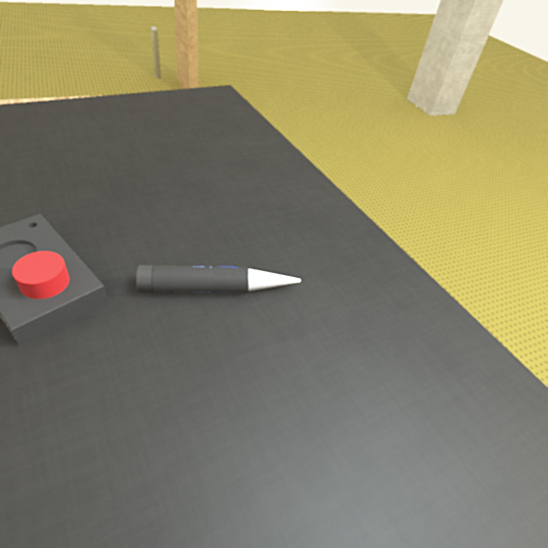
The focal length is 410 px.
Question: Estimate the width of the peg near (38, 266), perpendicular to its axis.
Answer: 3 cm

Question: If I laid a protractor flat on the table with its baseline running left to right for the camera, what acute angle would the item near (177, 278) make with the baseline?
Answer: 5 deg

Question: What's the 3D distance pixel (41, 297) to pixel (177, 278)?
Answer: 8 cm

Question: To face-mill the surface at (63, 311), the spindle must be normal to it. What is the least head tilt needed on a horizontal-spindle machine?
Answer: 1 deg

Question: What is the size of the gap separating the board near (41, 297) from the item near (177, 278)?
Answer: 2 cm

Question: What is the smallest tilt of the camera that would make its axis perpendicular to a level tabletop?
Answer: 46 deg

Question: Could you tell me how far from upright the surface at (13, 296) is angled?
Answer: 90 deg

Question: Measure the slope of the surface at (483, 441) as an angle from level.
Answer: 0 deg

